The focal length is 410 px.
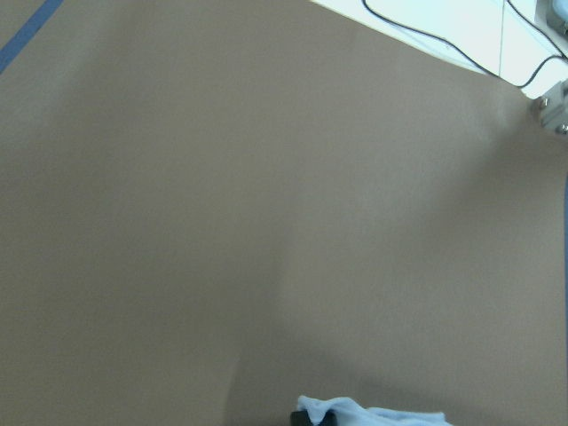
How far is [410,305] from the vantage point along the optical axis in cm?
25.5

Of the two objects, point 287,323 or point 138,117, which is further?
point 138,117

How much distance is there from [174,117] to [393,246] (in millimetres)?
168

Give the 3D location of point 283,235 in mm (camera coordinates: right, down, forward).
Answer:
(-1, 12, 254)

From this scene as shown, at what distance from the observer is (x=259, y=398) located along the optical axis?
206mm

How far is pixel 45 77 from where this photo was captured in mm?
261

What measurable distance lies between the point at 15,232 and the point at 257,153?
14.7 cm

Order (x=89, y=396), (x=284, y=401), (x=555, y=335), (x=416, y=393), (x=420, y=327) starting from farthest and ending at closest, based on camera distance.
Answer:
1. (x=555, y=335)
2. (x=420, y=327)
3. (x=416, y=393)
4. (x=284, y=401)
5. (x=89, y=396)

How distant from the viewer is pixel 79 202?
0.228 meters

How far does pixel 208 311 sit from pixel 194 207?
0.064 metres

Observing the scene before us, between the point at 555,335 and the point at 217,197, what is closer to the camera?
the point at 217,197

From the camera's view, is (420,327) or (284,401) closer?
(284,401)

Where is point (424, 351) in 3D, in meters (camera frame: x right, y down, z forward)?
(0.083, 0.080, 0.243)

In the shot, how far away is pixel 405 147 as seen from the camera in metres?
0.323

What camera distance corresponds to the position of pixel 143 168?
25.0 centimetres

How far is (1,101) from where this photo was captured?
24.5 centimetres

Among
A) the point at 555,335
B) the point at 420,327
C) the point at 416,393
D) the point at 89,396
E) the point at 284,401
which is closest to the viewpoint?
the point at 89,396

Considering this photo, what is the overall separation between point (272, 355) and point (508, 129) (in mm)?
302

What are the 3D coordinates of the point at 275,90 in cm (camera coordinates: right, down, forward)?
(-0.7, -9.5, 31.2)

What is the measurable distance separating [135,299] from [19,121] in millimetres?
130

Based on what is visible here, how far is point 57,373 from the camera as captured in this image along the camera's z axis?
0.188m

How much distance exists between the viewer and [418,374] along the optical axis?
9.26 inches

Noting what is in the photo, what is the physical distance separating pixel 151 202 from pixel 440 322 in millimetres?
190
